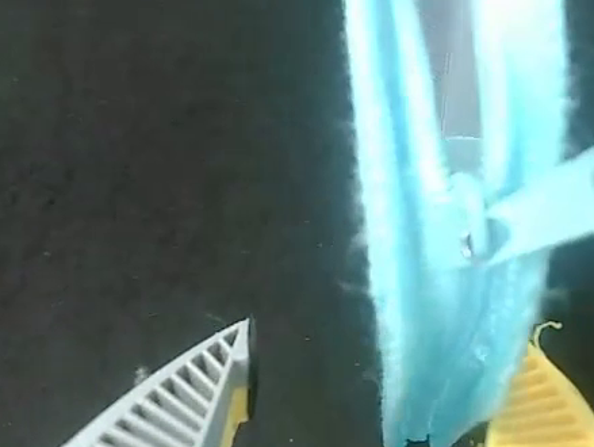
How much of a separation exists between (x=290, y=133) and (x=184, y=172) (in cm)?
6.0

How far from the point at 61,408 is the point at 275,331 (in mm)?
103

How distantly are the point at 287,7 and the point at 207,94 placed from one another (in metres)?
0.073

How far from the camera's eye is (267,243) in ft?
1.007

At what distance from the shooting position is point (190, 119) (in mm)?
342

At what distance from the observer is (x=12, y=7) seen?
1.270 ft

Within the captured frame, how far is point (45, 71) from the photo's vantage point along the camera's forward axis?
365 mm

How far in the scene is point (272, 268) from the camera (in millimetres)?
301

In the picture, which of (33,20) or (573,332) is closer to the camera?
(573,332)

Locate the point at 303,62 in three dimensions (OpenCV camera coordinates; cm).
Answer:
(0.4, -9.1, 35.1)

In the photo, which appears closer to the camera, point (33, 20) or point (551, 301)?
point (551, 301)

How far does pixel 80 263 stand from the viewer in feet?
1.022

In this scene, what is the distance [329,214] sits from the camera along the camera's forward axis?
30.9 centimetres

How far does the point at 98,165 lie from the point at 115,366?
0.359 ft

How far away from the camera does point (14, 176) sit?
336mm

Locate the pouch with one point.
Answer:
(386,235)

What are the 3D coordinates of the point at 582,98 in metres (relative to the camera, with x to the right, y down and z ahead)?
(0.153, -0.067, 0.328)
